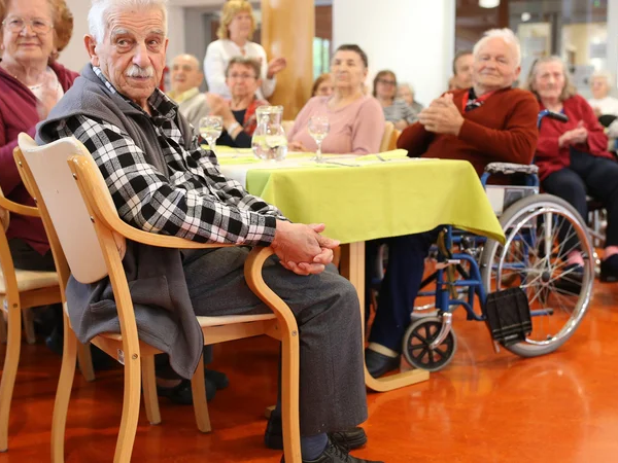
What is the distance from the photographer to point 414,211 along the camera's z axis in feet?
7.85

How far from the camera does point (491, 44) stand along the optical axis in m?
3.04

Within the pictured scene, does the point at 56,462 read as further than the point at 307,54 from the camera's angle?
No

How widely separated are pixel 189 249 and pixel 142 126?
0.96ft

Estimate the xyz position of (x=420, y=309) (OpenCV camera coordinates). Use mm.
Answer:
(441, 307, 3213)

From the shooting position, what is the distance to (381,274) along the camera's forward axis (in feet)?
9.94

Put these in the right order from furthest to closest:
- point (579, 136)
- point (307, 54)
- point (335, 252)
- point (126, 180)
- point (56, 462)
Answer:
1. point (307, 54)
2. point (579, 136)
3. point (335, 252)
4. point (56, 462)
5. point (126, 180)

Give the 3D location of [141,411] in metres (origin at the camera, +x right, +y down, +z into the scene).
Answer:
(-0.50, 0.54, 2.43)

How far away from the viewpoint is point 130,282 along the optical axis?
1.68m

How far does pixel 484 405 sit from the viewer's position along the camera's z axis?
8.02 ft

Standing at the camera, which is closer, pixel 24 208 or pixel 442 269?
pixel 24 208

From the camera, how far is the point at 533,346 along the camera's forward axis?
289 cm

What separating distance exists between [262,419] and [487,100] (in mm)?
1494

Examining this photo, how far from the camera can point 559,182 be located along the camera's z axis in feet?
11.9

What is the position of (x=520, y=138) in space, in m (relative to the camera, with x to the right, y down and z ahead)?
(0.75, -0.33, 2.90)

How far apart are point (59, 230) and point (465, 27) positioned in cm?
773

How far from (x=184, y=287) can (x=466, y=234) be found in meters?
1.33

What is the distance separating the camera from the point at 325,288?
5.90 ft

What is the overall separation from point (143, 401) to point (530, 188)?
1.51 m

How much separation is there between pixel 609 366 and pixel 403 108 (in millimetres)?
4379

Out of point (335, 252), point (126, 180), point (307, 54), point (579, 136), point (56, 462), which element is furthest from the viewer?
point (307, 54)

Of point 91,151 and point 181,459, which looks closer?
point 91,151

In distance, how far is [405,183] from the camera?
235 centimetres
